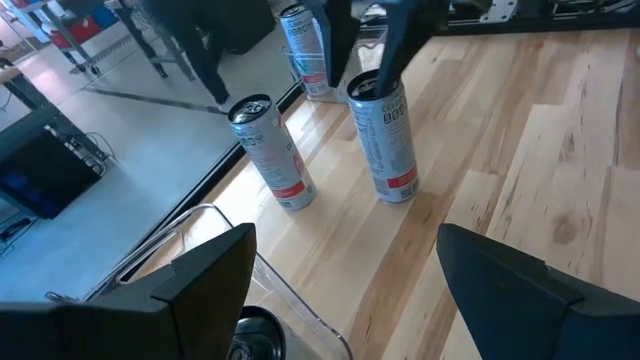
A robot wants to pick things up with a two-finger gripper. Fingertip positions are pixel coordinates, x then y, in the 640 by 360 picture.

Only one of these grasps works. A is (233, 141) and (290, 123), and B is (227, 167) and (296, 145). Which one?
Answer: A

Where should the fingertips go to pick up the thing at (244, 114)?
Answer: [[231, 144], [289, 113]]

